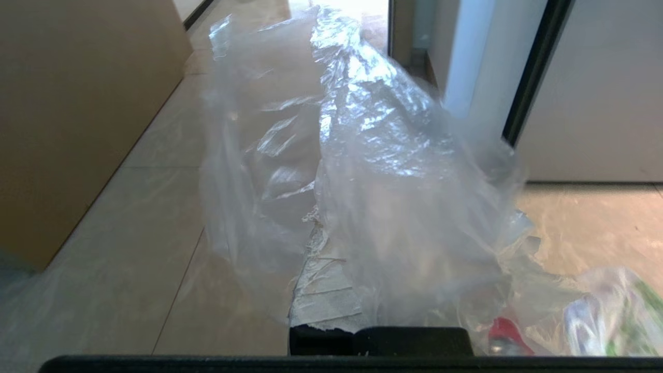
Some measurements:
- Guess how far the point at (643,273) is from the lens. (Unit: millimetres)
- 732mm.
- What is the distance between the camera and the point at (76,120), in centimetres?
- 97.9cm.
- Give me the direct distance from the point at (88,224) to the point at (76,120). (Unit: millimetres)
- 309mm.
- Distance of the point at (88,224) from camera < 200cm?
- Yep.
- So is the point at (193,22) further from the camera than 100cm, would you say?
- Yep.
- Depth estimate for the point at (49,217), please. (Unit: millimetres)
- 895mm.
